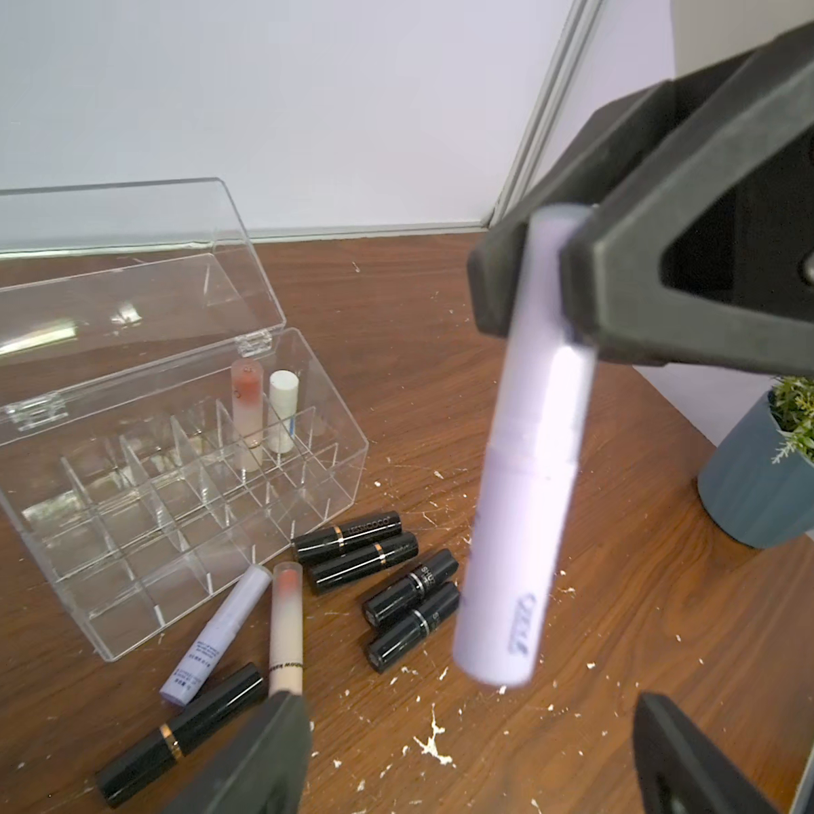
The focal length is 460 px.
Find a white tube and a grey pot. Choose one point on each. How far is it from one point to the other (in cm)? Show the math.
White tube: pixel (538, 422), depth ≈ 8.0 cm
Grey pot: pixel (769, 501), depth ≈ 45.1 cm
Difference across the image ≈ 29.4 cm
Depth difference = 45.1 - 8.0 = 37.1 cm
Distance = sqrt(difference across the image^2 + depth difference^2) = sqrt(29.4^2 + 37.1^2) = 47.3 cm
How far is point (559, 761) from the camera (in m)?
0.307
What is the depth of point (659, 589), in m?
0.426
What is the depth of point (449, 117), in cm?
61.6
